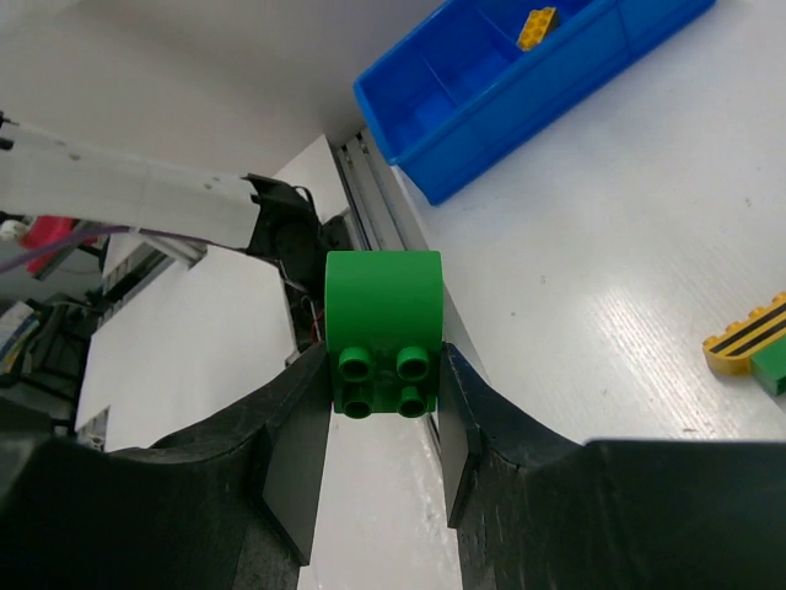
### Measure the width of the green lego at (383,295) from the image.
Looks like 3 centimeters.

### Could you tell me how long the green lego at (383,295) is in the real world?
Around 5 centimeters long.

